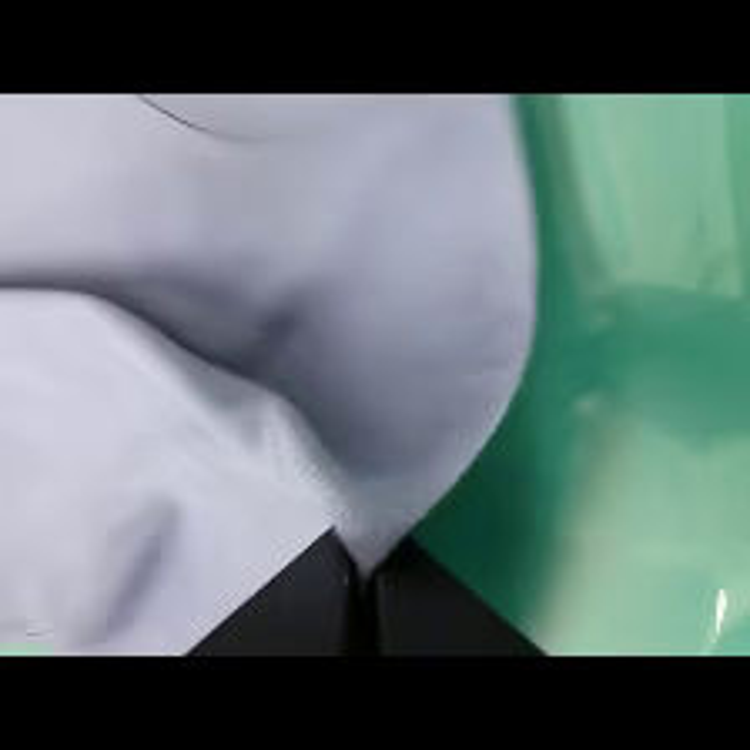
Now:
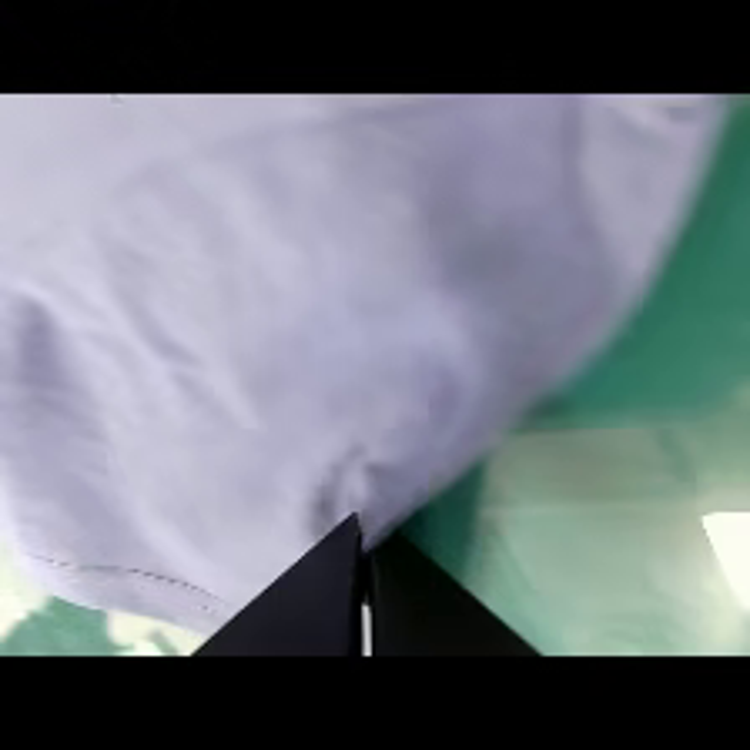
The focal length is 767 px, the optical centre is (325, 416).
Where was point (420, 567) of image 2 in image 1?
on the gripper
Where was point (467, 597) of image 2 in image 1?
on the gripper
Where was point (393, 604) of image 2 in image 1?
on the gripper
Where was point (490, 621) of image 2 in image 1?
on the gripper
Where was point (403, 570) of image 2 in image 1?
on the gripper
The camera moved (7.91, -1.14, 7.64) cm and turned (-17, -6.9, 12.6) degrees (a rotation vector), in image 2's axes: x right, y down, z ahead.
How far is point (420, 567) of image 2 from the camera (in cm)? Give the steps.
In image 1: it moves with the camera, so can't triangulate
Depth by eye ≈ 13.3 cm
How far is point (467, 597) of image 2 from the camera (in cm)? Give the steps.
In image 1: it moves with the camera, so can't triangulate
Depth by eye ≈ 12.1 cm
